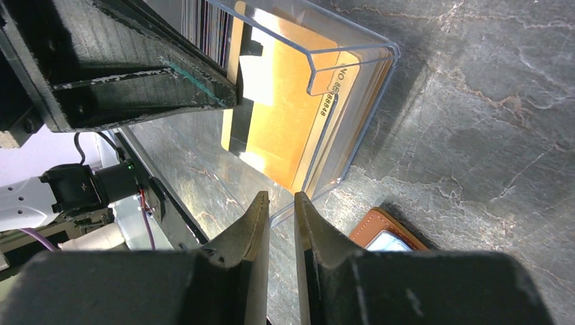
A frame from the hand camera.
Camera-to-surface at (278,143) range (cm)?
16
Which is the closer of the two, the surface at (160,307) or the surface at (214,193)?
surface at (160,307)
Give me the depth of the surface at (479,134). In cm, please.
12
